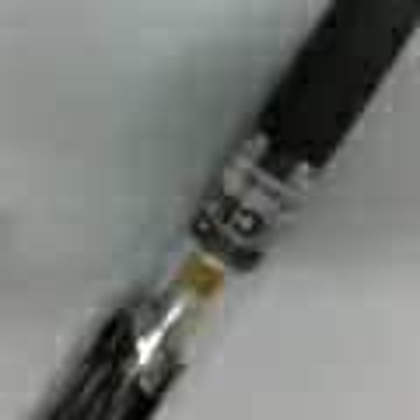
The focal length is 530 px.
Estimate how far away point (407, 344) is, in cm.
9.3
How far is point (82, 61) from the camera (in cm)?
7.6
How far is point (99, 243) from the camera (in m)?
0.086
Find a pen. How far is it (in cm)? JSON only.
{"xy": [127, 369], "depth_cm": 8.3}
